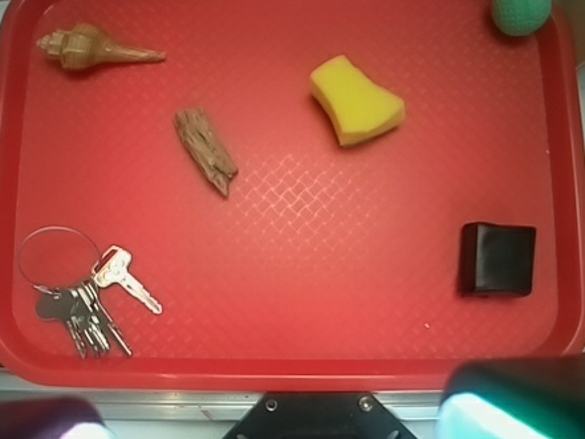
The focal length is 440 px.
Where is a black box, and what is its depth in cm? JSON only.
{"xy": [498, 259], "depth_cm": 28.2}
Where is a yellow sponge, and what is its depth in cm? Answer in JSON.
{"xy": [357, 100], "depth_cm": 27.5}
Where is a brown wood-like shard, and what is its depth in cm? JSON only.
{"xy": [206, 149], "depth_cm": 28.5}
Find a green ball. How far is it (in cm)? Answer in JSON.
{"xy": [520, 3], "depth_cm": 28.9}
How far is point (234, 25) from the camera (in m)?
0.311
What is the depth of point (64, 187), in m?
0.298
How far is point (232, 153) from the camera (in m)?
0.302
